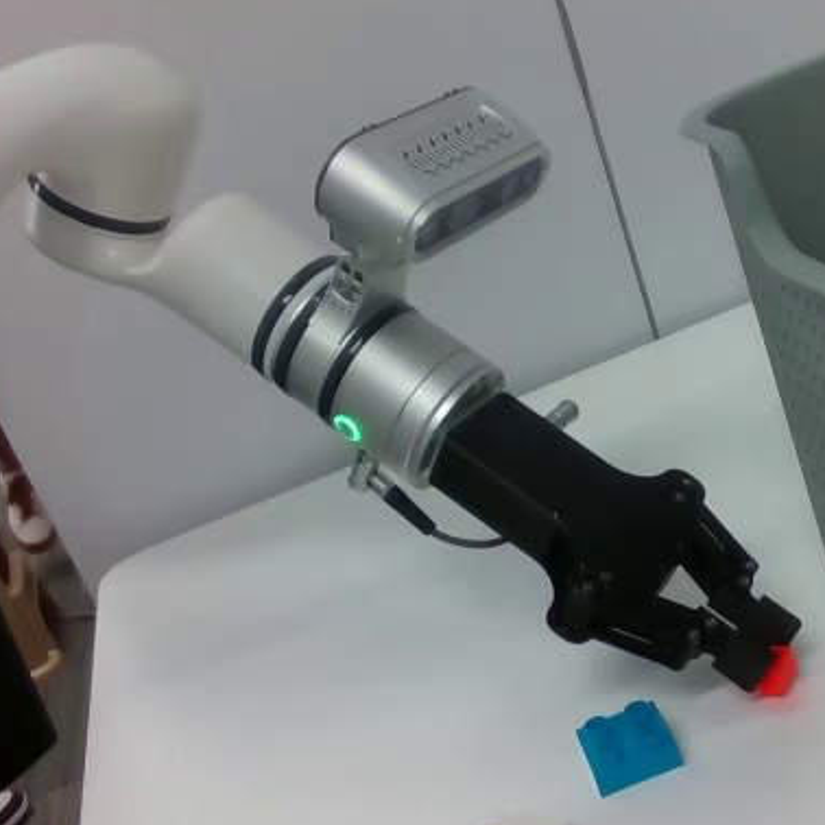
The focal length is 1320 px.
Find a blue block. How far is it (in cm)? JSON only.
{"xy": [631, 747], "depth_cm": 47.7}
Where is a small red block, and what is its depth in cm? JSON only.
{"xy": [782, 673], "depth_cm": 49.3}
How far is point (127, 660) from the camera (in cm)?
69.4
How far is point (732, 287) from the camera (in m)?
0.88
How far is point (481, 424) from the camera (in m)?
0.50
